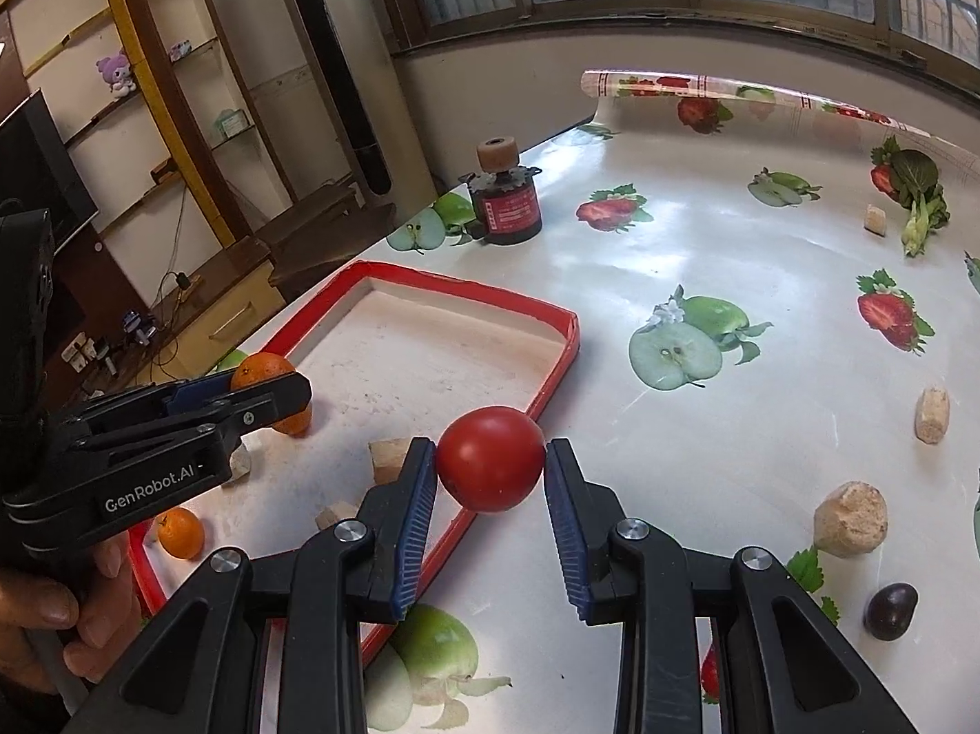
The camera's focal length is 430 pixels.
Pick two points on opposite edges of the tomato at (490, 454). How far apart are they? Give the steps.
True size ~ 3.0 cm
Opposite edges: (490, 407), (490, 512)
Size in pixels = 512 - 407 = 105 px
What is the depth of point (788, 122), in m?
0.36
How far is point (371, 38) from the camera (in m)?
1.46
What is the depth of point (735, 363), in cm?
22.4
